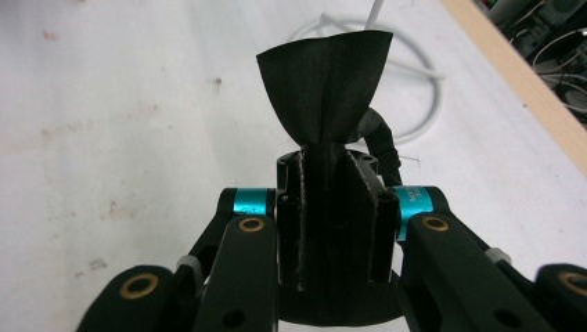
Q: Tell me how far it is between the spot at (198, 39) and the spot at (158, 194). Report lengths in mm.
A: 139 mm
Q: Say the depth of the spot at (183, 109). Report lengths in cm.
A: 21.8 cm
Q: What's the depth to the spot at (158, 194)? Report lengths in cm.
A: 18.9 cm
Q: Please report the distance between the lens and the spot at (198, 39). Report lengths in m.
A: 0.251 m
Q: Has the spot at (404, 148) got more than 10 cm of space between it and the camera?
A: Yes
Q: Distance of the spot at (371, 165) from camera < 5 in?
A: Yes
